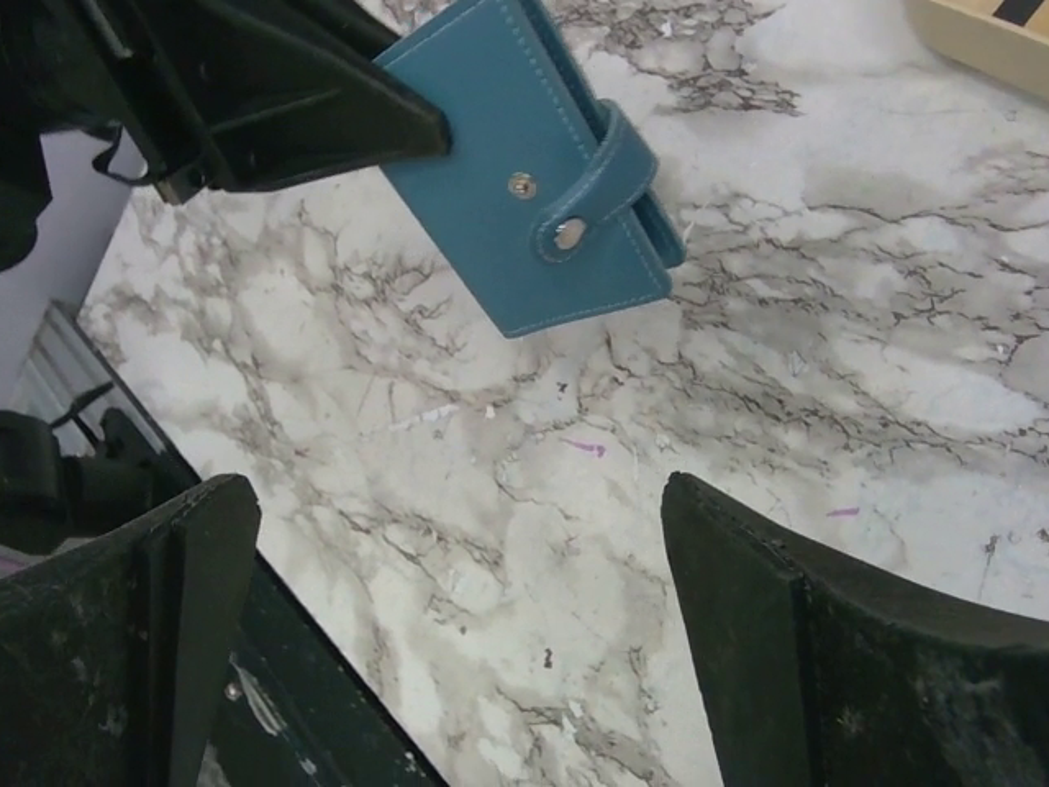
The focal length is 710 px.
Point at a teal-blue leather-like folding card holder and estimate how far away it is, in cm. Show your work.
Pixel: (536, 209)
Edge pixels: (435, 240), (617, 107)
Apparent size = sqrt((617 - 435)**2 + (240 - 107)**2) = 225 px
Actual size ~ 7.3 cm
Depth = focal length * actual size / apparent size = 710 * 7.3 / 225 = 23.0 cm
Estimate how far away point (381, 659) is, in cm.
41.4
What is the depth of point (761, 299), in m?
0.321
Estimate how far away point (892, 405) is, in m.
0.284
